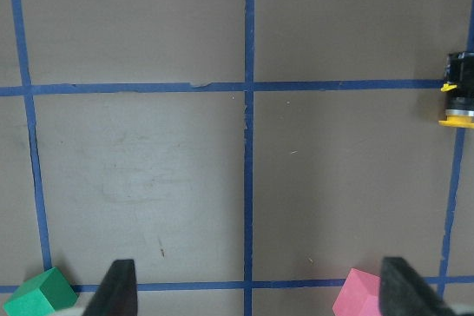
Laterally, the button at <464, 99> lies away from the gripper tips by 226 mm right.
The up/down offset of the button at <464, 99> from the tool axis, in the gripper's own frame, is 54 mm up.
The along-axis distance from the fingertips to the button at <464, 99> works out to 281 mm.
